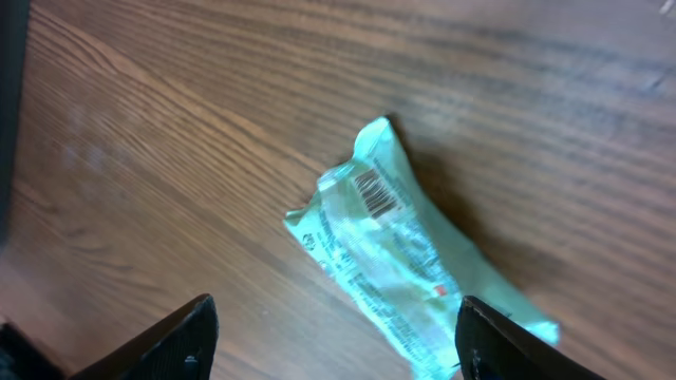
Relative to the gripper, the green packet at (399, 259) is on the right.
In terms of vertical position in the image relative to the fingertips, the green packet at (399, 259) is further up.
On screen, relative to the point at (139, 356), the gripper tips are higher.
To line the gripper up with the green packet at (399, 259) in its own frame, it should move 29 mm to the right and 24 mm down.
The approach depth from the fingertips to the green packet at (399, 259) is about 58 mm.
